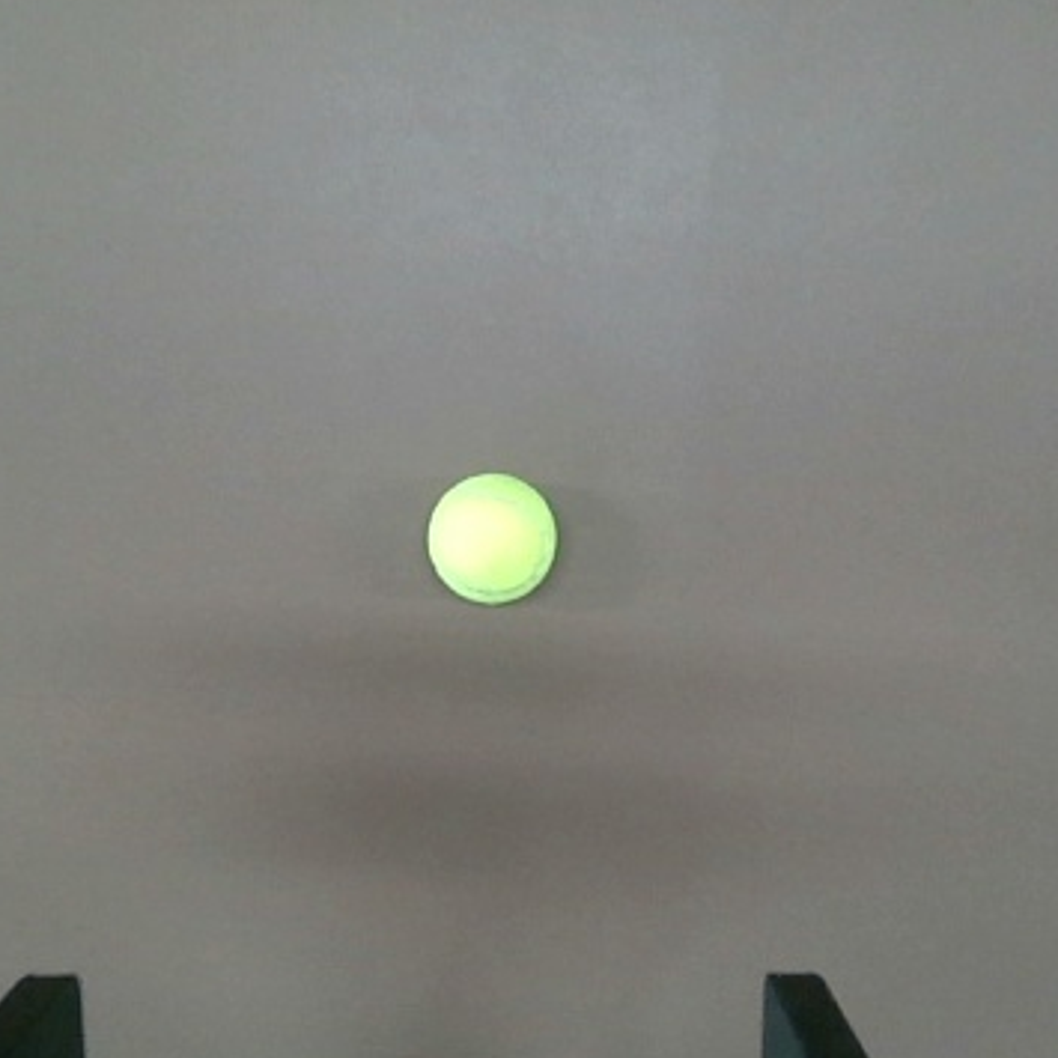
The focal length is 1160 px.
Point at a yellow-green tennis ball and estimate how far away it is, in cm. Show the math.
Location: (496, 531)
Edges: (493, 475), (493, 603)
Apparent size = 603 - 475 = 128 px
Actual size: about 6.5 cm
Depth = focal length * actual size / apparent size = 1160 * 6.5 / 128 = 58.9 cm
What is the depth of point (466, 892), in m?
0.64
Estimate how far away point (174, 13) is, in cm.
56.2
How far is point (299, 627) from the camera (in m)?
0.62
